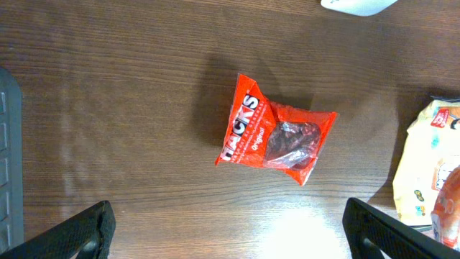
(1) Determine whether the bag @ (277, 132) is within 10 cm of the end-effector fingertips.
Options: No | Yes
Solution: No
